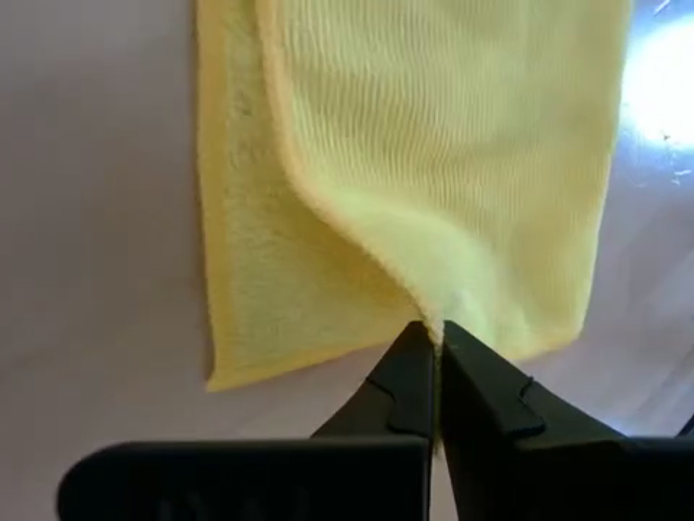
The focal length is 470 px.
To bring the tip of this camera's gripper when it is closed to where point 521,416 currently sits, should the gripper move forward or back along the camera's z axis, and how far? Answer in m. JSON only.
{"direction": "back", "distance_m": 0.047}

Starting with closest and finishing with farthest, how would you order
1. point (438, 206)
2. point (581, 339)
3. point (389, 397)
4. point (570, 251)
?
1. point (389, 397)
2. point (438, 206)
3. point (570, 251)
4. point (581, 339)

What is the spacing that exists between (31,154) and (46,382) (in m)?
0.048

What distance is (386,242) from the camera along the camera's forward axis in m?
0.130

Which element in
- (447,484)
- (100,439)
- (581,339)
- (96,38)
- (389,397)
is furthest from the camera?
(581,339)

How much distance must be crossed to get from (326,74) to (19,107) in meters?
0.062

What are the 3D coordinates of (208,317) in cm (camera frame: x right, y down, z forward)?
(-3.4, 1.4, 11.9)

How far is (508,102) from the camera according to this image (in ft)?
0.478

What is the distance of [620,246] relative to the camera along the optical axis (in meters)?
0.220

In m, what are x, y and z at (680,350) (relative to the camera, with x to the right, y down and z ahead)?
(0.237, 0.064, 0.311)

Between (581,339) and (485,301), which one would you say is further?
(581,339)

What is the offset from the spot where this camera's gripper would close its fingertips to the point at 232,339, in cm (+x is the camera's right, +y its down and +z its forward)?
(-4.9, 0.0, 1.5)

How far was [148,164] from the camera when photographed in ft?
0.333

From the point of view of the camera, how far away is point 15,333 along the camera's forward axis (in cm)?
9.8

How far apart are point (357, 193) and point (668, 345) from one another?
281 millimetres

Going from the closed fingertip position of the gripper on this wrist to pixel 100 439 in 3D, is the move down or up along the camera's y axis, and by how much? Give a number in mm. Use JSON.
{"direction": "down", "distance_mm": 22}

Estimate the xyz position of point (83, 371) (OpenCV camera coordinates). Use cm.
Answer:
(-5.8, 2.4, 10.7)

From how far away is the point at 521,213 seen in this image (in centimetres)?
16.0

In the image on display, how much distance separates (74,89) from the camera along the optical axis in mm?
91

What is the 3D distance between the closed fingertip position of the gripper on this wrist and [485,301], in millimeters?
56

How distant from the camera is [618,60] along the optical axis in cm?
16.4

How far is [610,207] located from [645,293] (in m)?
0.080

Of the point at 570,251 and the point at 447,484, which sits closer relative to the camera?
the point at 570,251

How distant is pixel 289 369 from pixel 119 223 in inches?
2.35

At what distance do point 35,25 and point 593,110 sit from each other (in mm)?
165

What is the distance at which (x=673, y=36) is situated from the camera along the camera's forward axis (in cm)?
19.3

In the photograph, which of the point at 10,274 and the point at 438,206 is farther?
the point at 438,206
